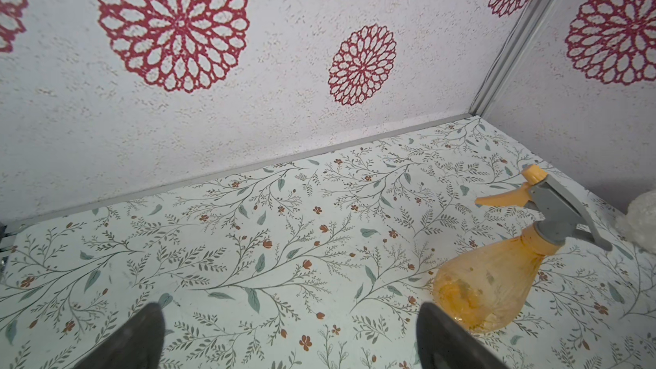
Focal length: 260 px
Q1. How far left/right must the TCP travel to sit in line with the bottle at (483, 282)? Use cm. Roughly is fine. Tell me briefly.
A1. Should be 24 cm to the right.

Q2. how far is the bottle at (483, 282) in front of gripper along the direction its pointing
Use cm. Roughly is fine. Tell me briefly.
A2. Close to 17 cm.

